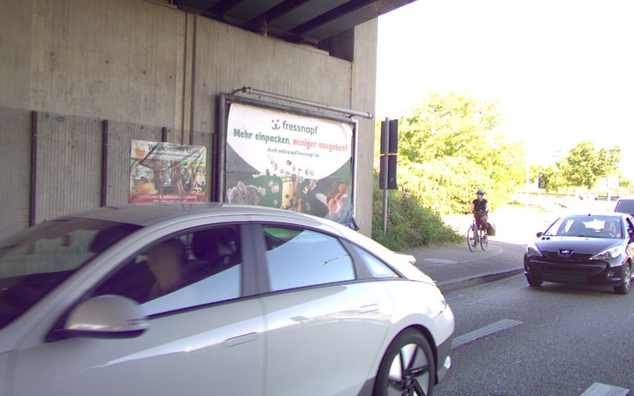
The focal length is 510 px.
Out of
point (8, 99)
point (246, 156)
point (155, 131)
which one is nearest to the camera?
point (8, 99)

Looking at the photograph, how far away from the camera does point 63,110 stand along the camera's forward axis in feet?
24.1

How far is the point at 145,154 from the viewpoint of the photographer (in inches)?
327

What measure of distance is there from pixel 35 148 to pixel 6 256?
525 cm

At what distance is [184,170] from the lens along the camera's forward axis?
8833mm

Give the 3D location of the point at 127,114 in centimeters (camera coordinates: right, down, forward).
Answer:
(-312, -132, 806)

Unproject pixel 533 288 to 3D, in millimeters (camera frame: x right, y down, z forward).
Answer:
(3909, 1590, 9704)

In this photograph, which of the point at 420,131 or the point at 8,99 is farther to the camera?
the point at 420,131

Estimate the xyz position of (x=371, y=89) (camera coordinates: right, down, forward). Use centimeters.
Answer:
(131, -254, 1256)

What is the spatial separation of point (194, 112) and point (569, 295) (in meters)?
7.11

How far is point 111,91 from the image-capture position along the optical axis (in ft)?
25.8

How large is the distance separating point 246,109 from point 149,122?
6.77 ft

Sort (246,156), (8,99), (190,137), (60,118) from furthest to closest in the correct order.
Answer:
(246,156)
(190,137)
(60,118)
(8,99)

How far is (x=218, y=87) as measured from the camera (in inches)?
368

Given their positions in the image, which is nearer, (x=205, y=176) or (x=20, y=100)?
(x=20, y=100)

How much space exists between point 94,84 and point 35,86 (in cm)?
89

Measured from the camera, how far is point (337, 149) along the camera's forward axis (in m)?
11.6

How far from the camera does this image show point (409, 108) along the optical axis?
223 ft

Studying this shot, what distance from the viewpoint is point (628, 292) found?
9445 millimetres

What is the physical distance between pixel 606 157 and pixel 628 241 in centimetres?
4962

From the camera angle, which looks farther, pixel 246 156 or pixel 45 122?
pixel 246 156

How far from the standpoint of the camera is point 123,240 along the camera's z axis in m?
2.34

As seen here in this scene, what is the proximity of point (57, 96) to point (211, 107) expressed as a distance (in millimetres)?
2778
